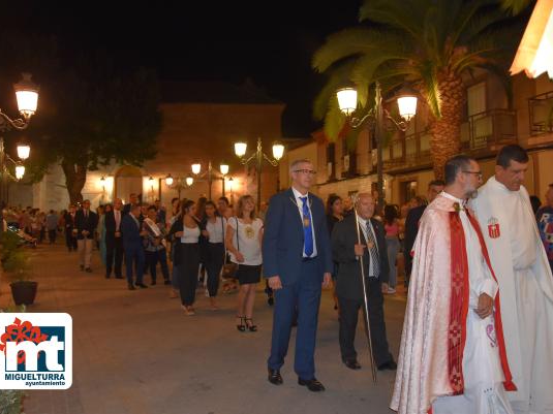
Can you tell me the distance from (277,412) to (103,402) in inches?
61.6

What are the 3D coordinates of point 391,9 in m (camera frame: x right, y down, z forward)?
(2.70, -4.64, 12.80)

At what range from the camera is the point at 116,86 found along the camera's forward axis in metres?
36.1

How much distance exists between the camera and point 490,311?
3568 mm

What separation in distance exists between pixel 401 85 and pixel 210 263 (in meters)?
9.79

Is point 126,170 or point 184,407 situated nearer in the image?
point 184,407

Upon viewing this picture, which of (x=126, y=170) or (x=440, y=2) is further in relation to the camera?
(x=126, y=170)

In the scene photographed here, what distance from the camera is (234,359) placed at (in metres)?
6.20

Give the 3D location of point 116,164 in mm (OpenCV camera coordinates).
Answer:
(-13107, -3468, 44847)

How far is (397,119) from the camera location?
19.5 m

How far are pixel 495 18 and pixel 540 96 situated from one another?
559cm

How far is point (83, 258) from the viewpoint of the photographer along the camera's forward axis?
644 inches

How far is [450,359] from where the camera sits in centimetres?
354

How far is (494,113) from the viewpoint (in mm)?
18661

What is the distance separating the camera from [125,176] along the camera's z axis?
44774 millimetres

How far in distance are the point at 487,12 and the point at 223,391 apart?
38.0 feet

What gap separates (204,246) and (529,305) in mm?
6540

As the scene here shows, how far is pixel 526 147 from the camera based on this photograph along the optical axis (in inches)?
713

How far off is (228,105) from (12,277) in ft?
130

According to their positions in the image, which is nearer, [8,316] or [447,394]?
[8,316]

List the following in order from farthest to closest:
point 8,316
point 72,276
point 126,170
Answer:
point 126,170 → point 72,276 → point 8,316

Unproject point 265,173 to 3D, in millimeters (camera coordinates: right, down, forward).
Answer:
(-962, -2803, 46268)

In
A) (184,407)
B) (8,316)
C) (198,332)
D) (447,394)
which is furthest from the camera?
(198,332)
